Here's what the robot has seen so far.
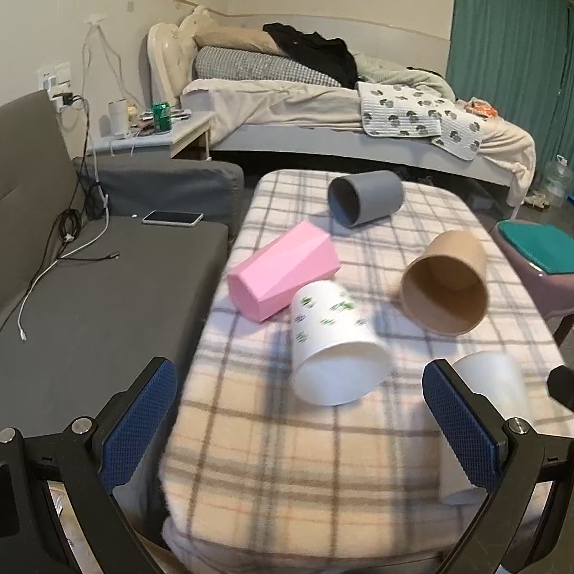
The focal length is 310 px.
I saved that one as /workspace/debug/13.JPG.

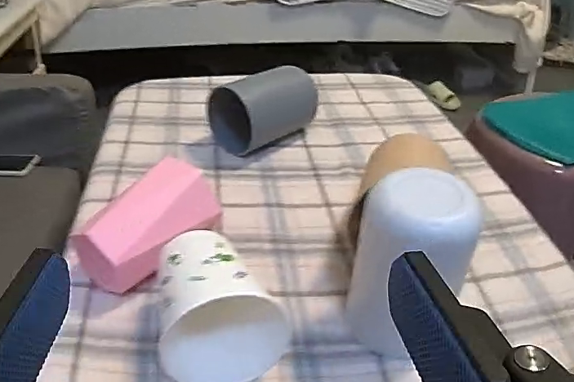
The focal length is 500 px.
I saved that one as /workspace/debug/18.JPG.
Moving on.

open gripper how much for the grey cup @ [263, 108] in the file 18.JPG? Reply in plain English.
Around 7.3 centimetres, I'd say.
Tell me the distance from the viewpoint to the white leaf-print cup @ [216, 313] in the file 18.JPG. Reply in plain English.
About 24.5 centimetres.
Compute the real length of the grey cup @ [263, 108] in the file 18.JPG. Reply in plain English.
I'd guess 11.6 centimetres.
